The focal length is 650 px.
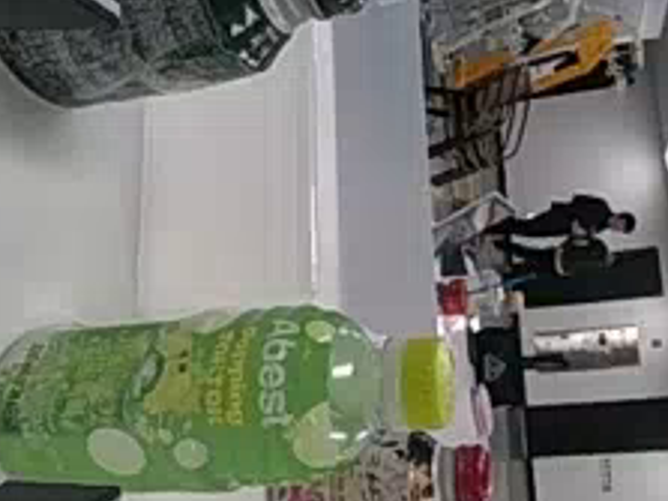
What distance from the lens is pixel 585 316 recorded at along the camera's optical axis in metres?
8.785

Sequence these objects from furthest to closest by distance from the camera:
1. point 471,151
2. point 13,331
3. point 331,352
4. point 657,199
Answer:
point 657,199 → point 471,151 → point 13,331 → point 331,352

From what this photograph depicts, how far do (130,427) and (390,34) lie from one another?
47.9cm

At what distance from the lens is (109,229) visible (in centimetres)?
30.3

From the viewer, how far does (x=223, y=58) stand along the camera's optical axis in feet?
0.788

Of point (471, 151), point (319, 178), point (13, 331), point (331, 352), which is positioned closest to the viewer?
point (331, 352)

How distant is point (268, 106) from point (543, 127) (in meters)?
9.111

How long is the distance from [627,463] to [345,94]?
9298mm

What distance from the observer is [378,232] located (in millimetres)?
560

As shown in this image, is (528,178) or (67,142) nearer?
(67,142)

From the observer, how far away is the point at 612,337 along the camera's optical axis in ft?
28.316

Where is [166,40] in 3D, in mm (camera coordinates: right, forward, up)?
(-57, 235, 72)

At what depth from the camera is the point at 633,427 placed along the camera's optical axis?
8.443m

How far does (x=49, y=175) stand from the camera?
0.274 meters

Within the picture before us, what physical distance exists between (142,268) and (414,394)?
0.162 m

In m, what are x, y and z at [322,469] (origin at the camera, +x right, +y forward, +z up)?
(-0.003, 0.209, -0.069)

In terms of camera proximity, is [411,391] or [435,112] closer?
[411,391]

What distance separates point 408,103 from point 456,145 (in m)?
3.362

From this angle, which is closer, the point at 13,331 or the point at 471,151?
the point at 13,331

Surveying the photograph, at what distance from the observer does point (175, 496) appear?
32.5 cm

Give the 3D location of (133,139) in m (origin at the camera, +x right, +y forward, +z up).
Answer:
(-0.094, 0.327, 0.053)

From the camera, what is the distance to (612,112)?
851.0 centimetres

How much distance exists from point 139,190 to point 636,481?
9.587 meters
